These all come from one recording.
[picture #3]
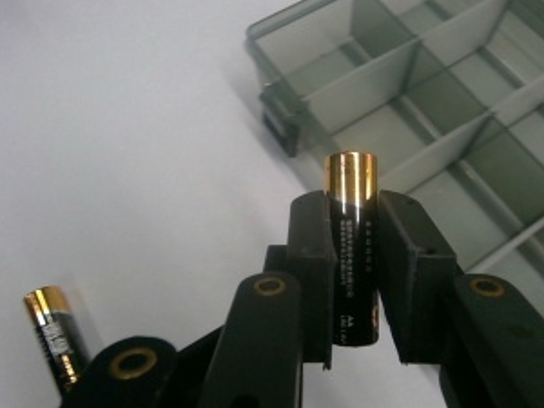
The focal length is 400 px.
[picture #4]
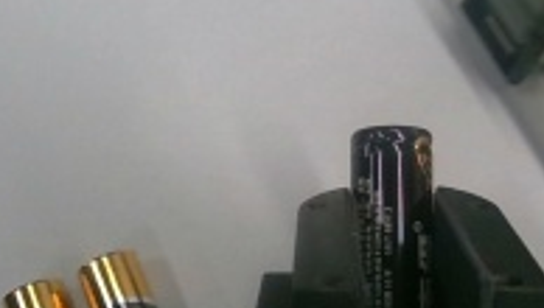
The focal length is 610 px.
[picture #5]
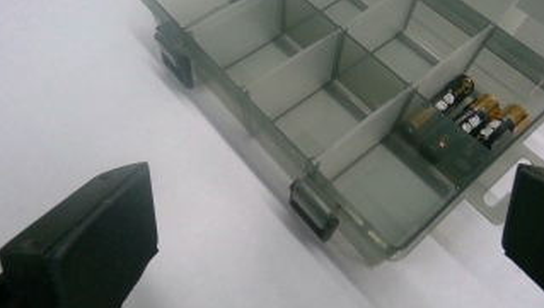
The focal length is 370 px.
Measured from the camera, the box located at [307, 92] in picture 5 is 0.216 m away.
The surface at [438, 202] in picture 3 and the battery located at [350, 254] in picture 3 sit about 0.113 m from each other.
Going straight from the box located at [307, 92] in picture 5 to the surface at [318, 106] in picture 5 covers 0.010 m.
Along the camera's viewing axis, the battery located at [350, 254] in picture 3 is 0.092 m out.
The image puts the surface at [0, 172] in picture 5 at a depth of 0.206 m.
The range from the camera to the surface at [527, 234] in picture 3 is 0.137 m.
